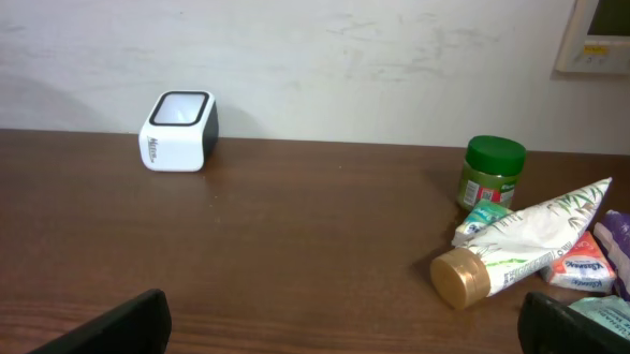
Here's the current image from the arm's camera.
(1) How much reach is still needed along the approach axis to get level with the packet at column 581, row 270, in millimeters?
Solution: 190
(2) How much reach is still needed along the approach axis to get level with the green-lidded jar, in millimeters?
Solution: 302
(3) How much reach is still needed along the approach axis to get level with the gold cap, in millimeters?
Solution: 156
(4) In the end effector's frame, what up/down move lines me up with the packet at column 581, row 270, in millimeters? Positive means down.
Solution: 139
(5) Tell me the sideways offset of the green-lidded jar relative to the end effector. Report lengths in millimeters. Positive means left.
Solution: -175
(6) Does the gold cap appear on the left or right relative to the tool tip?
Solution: right
